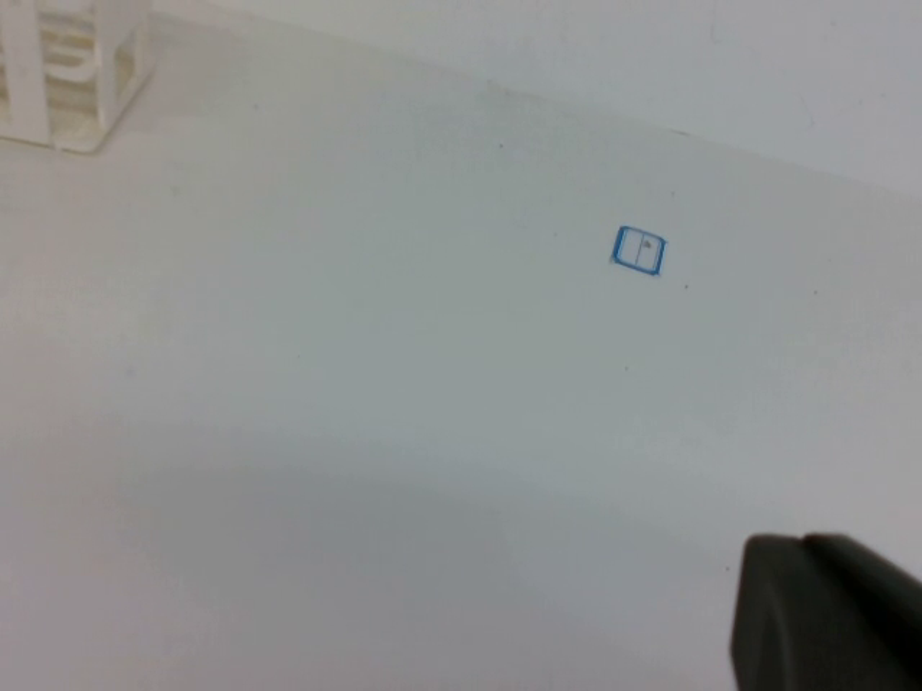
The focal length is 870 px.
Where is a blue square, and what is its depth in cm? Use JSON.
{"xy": [638, 248], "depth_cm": 39.0}
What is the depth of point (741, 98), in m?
0.46
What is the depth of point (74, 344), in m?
0.28
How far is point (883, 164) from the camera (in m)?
0.48
